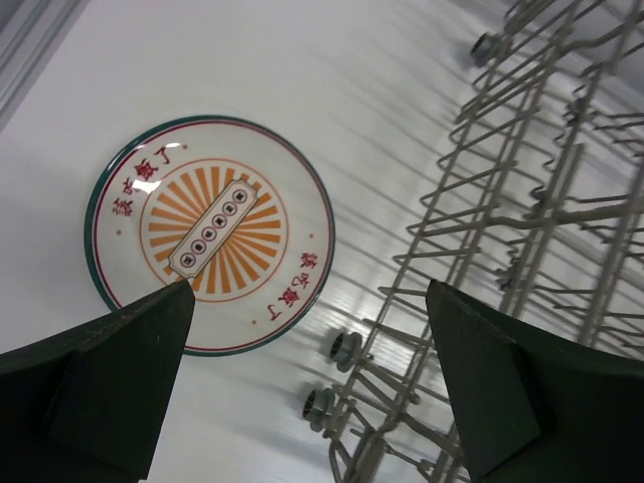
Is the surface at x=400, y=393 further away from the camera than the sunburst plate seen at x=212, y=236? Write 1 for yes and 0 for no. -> 0
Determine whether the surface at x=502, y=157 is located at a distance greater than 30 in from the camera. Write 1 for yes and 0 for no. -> 0
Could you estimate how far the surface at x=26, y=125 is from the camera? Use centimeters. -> 31.2 cm
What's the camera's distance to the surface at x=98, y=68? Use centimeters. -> 32.8 cm
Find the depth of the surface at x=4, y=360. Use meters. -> 0.078 m
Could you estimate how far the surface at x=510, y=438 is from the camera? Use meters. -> 0.083 m
